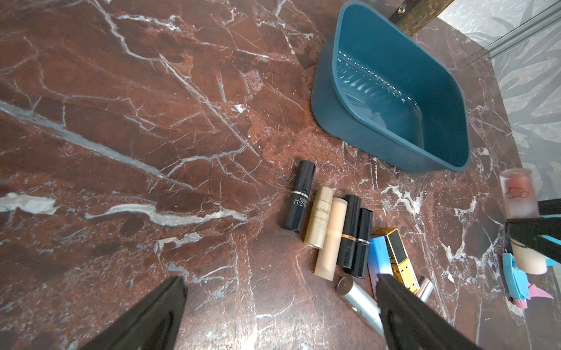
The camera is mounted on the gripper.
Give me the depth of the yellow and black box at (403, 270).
0.242 meters
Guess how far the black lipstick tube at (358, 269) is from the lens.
0.219 meters
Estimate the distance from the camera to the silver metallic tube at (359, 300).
0.207 meters
